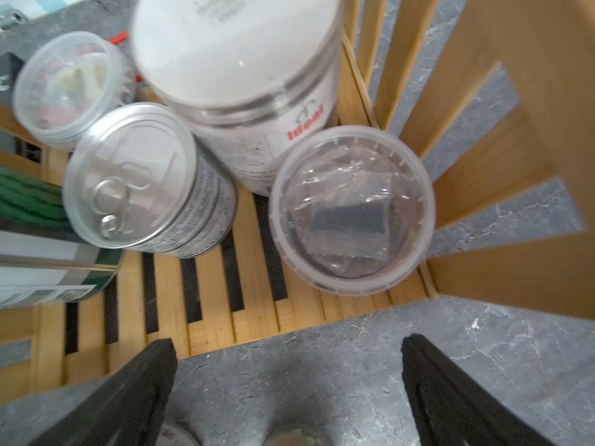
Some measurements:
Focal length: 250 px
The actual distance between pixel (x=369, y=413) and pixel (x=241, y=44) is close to 20.5 cm.
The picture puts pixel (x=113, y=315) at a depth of 18.5 cm.
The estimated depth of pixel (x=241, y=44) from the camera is 9.0 cm.
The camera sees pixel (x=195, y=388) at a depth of 18.1 cm.
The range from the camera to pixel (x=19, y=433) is 18.9 cm.
